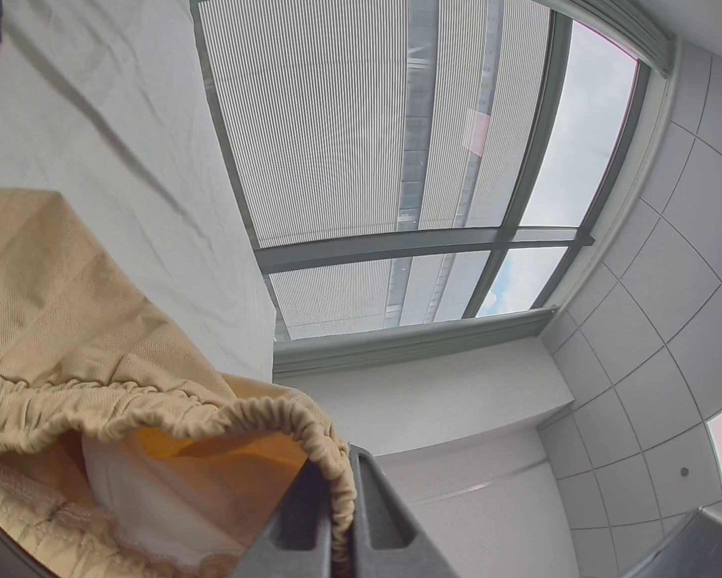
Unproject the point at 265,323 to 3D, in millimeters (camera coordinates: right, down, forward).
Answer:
(-518, 183, 1346)

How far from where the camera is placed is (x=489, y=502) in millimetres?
1938

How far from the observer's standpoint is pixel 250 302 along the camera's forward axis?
1.113 metres

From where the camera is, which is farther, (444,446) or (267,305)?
(444,446)

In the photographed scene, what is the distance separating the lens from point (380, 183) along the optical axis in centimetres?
132.3

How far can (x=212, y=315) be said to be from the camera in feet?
2.300

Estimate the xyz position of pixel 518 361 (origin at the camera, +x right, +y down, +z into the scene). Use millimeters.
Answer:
(1587, 681, 2329)

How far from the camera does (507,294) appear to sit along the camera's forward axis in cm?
220.0

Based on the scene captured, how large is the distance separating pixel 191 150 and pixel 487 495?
131.32 inches

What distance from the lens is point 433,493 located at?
2035 millimetres

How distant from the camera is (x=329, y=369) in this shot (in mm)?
2114

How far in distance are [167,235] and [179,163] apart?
0.227m

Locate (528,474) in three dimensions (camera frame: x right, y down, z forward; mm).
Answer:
(1852, 1907, 2095)

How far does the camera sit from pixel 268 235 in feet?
4.600

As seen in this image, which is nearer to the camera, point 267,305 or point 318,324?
point 267,305

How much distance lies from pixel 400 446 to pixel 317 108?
7.183 ft

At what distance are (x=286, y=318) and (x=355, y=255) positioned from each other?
0.690m

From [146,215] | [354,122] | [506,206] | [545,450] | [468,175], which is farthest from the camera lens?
[545,450]

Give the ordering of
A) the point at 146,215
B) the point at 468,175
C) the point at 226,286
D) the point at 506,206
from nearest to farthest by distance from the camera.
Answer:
1. the point at 146,215
2. the point at 226,286
3. the point at 468,175
4. the point at 506,206

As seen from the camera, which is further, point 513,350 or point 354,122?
point 513,350

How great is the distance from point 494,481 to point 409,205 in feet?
8.909

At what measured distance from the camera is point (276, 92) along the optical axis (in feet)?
2.944

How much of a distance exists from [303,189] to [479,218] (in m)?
1.116
